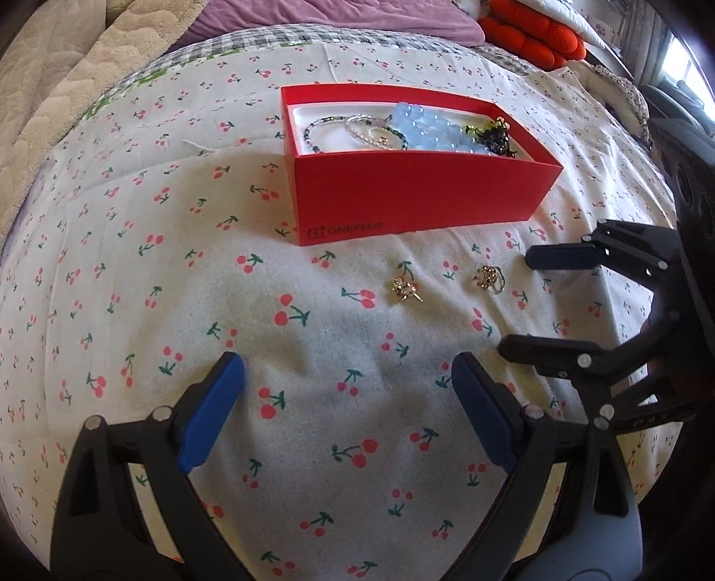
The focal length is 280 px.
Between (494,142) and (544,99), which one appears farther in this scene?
(544,99)

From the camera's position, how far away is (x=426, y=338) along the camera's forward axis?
127 mm

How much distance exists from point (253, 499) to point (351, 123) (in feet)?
0.671

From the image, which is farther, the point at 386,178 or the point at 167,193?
the point at 167,193

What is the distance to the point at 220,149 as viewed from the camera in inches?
7.18

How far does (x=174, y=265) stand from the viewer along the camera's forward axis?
0.412 ft

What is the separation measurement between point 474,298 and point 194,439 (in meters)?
0.144

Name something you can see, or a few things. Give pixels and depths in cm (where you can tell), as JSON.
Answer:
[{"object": "red box", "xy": [415, 191], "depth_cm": 13.0}, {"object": "orange cushion", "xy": [531, 33]}, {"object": "blue bead bracelet", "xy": [428, 127]}, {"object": "gold ring", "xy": [489, 277]}, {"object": "gold earring", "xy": [404, 288], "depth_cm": 13.9}, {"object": "dark hair clip", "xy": [494, 133], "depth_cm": 15.0}]

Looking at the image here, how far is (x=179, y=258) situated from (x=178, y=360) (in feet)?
0.182

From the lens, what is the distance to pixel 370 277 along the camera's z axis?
0.140m

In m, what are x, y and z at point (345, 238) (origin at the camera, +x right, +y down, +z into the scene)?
(0.000, -0.024, 0.149)

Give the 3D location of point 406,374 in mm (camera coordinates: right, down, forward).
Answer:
(28, 42, 118)

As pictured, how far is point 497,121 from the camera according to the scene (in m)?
0.162

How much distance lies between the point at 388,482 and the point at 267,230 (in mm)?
137

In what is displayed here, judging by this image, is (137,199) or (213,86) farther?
(213,86)

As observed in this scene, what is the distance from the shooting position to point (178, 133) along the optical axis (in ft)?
0.569

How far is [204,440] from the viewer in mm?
68

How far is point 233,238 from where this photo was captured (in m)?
0.134
